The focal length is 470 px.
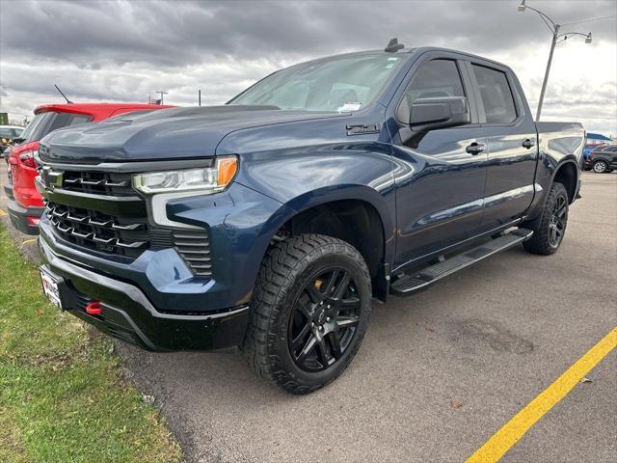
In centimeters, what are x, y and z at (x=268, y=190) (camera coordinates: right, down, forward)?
(-18, -18, 212)

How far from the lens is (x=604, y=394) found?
256cm

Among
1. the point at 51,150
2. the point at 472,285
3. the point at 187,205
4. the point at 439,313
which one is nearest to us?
the point at 187,205

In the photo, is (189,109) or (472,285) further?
(472,285)

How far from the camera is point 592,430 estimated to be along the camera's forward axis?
227 cm

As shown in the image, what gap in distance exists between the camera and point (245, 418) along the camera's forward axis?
241 centimetres

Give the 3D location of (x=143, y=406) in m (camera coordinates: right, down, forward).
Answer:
(-0.86, 0.91, 2.46)

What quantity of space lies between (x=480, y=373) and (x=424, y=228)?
0.94 metres

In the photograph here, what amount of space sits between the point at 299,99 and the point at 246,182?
1.34 metres

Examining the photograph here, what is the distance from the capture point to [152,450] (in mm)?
2121

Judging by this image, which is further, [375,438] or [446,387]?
[446,387]

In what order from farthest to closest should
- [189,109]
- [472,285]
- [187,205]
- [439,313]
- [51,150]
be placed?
[472,285], [439,313], [189,109], [51,150], [187,205]

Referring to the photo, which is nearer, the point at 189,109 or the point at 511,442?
the point at 511,442

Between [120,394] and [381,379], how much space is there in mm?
1459

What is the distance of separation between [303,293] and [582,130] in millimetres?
4496

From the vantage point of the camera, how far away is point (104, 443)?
2162 mm

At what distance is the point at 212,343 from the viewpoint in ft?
6.97

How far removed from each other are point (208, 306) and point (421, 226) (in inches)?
62.1

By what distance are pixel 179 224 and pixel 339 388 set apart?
52.8 inches

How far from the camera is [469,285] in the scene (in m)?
4.31

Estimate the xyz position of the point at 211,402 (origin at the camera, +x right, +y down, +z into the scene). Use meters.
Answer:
(-0.52, 0.92, 2.54)

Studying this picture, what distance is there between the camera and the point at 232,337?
2158 mm

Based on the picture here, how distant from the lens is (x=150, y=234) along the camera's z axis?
6.68 feet
